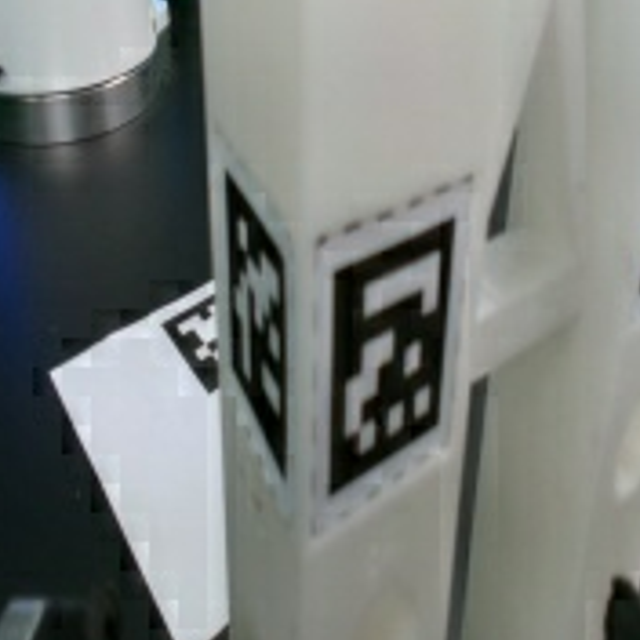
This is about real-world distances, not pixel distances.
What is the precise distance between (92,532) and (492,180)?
7.36 inches

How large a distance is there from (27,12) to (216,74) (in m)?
0.388

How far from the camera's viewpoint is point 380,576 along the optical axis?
89 mm

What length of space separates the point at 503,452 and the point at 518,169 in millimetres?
44

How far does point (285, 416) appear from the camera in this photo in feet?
0.255

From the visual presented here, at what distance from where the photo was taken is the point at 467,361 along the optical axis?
87mm

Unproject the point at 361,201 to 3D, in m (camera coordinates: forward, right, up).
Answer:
(0.069, 0.005, 0.008)

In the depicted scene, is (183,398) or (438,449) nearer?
(438,449)

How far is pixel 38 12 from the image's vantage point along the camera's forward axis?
1.336 feet

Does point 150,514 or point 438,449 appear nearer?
point 438,449

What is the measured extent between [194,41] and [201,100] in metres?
0.117

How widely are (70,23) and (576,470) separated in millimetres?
399

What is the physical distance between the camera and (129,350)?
28.6cm

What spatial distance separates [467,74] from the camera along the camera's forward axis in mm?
72

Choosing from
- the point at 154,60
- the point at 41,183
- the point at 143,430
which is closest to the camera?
the point at 143,430

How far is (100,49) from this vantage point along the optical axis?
0.432 metres

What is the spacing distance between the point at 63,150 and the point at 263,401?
39.5 cm

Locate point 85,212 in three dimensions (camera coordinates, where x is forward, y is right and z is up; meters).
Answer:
(0.370, -0.149, 0.038)

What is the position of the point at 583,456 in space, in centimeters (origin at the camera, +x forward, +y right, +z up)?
(12.1, 5.6, -1.6)

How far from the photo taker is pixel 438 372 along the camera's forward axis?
0.277 feet

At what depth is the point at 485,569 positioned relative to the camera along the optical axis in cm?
15.3

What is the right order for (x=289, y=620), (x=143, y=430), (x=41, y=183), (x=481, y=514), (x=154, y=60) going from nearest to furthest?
(x=289, y=620) → (x=481, y=514) → (x=143, y=430) → (x=41, y=183) → (x=154, y=60)

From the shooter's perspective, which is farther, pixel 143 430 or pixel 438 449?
pixel 143 430
